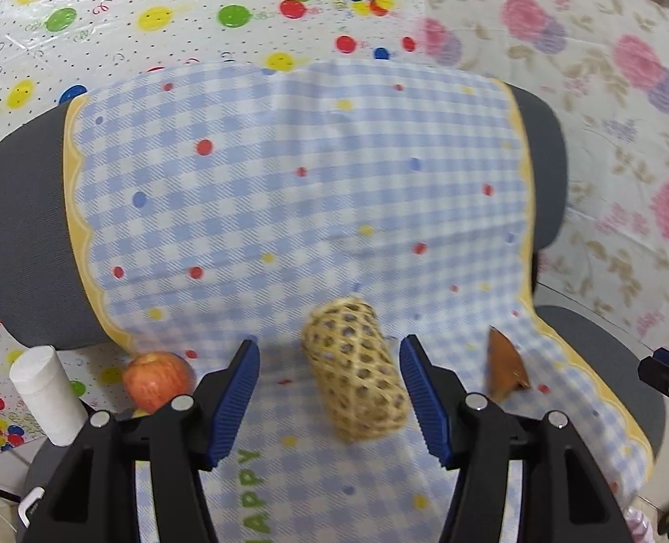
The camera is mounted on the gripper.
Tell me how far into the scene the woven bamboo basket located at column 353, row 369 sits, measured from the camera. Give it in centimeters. 24.9
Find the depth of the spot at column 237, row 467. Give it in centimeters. 21.8
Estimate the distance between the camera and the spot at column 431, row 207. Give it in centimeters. 32.7
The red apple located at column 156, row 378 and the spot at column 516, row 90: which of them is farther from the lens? spot at column 516, row 90
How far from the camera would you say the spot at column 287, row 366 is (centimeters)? 34.1
